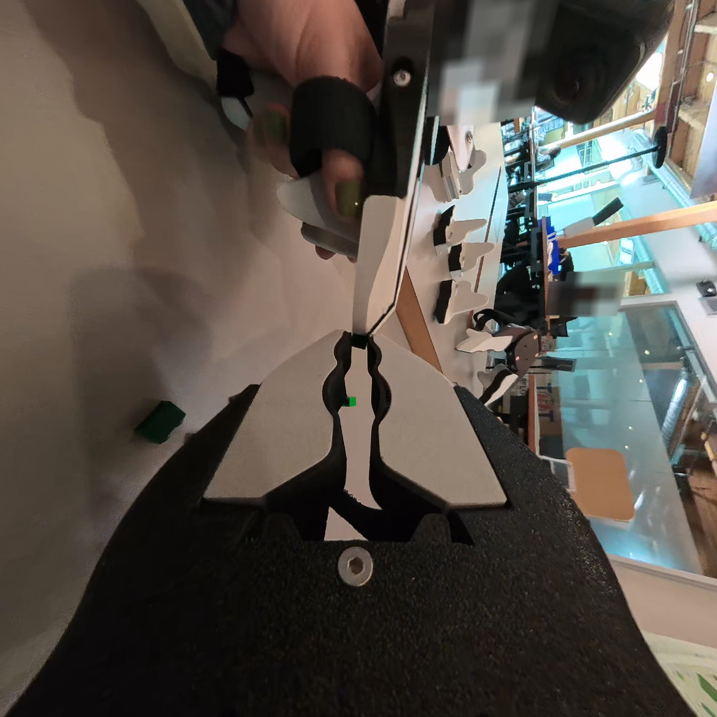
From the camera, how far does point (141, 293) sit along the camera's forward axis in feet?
0.432

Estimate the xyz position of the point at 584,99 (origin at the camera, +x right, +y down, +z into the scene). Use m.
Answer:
(0.104, -0.119, 0.138)

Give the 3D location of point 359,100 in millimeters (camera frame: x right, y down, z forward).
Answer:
(0, -91, 107)

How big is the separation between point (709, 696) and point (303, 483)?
0.359 m

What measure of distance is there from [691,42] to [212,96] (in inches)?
289.87

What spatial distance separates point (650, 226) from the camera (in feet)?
12.766

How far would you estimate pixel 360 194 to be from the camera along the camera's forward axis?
4.59 inches

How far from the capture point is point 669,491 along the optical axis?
3189 mm

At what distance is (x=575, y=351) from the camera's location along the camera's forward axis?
4776mm

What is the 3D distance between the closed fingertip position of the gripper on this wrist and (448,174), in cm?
39.1

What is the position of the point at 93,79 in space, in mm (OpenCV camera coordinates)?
(-106, -111, 120)

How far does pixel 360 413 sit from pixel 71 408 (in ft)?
0.664

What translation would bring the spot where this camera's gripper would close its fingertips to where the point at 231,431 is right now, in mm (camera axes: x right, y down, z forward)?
(-33, 29, -65)

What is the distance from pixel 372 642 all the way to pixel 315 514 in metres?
0.175

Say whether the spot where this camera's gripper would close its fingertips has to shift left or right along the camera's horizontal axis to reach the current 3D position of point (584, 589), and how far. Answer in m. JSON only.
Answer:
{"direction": "right", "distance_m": 0.038}

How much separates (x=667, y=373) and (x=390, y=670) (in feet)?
18.370

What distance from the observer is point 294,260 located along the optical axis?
0.697 ft

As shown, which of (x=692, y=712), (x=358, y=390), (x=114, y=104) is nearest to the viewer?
(x=692, y=712)

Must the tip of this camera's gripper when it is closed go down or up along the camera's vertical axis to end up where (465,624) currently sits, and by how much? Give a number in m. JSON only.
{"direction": "down", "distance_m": 0.048}

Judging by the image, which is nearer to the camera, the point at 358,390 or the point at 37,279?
the point at 37,279

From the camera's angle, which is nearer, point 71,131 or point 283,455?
point 283,455

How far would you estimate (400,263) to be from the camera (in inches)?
5.58

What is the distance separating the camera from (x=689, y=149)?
4.488m

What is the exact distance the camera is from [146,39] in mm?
137

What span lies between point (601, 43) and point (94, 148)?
20.5cm

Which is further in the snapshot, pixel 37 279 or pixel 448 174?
pixel 448 174

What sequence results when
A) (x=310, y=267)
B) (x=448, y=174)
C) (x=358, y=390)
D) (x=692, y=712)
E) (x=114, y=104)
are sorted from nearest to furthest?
(x=692, y=712), (x=114, y=104), (x=310, y=267), (x=358, y=390), (x=448, y=174)
